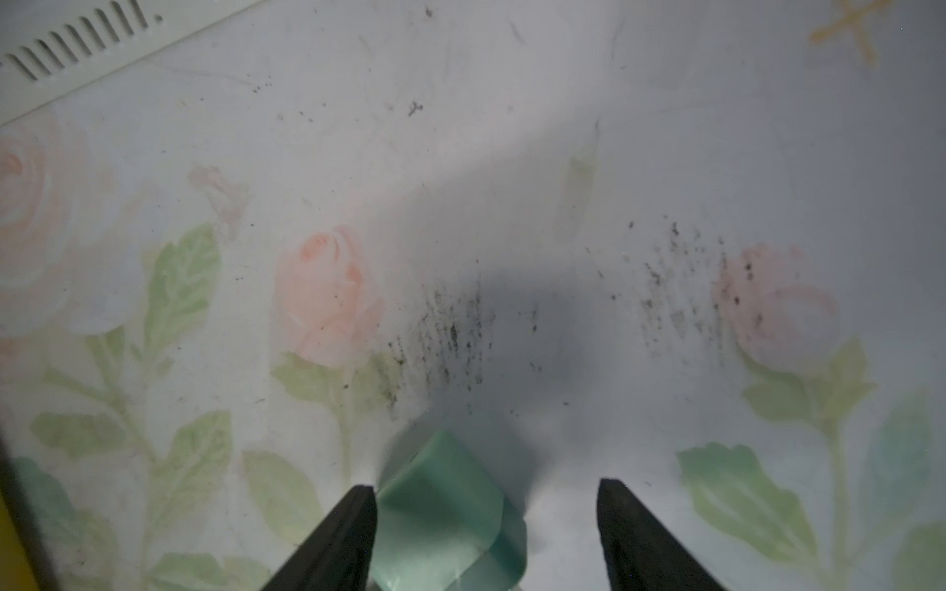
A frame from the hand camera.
gap fingertips the mint green plug - 14 millimetres.
